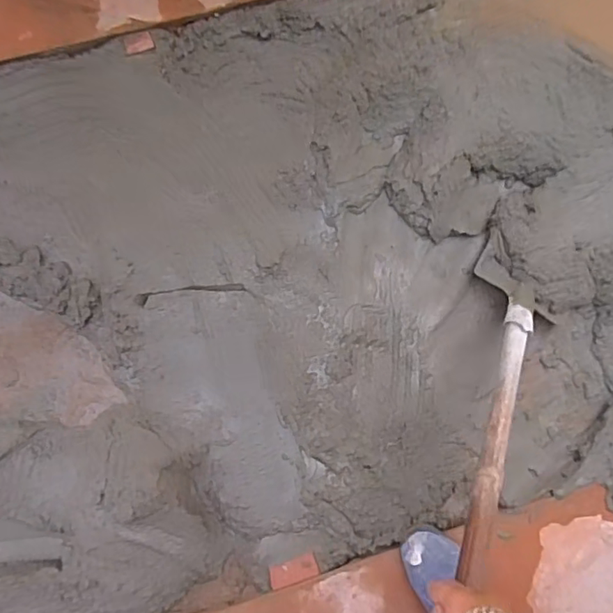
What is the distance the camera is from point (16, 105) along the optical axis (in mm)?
1005

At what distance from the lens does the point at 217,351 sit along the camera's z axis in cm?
92.3

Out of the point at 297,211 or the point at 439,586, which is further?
the point at 297,211

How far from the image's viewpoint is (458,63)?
1022 millimetres

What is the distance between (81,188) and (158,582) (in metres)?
0.702

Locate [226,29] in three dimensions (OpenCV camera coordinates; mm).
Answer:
(-157, -546, 1037)

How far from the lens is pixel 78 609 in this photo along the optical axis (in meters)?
0.842

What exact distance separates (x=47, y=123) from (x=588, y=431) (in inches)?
45.40

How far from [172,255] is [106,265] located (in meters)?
0.117

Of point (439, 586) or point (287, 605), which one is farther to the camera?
point (287, 605)

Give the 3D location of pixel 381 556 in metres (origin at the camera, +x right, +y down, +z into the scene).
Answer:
(0.125, 0.418, 0.878)

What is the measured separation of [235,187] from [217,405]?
1.314ft

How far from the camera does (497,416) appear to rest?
0.709 m

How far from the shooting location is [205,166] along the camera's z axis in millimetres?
989

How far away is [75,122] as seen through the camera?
100.2 centimetres

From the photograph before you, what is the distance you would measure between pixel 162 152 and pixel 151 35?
24.0 cm

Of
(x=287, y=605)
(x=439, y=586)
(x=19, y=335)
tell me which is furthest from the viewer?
(x=19, y=335)

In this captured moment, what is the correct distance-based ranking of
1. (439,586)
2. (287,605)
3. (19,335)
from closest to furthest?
(439,586) → (287,605) → (19,335)

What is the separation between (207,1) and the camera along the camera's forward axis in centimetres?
103.3

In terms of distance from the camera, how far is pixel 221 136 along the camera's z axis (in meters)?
1.006

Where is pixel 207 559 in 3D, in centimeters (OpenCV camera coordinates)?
(-16.6, 42.4, 88.0)

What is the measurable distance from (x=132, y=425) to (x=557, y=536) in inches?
29.42

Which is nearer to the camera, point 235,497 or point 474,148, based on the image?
point 235,497
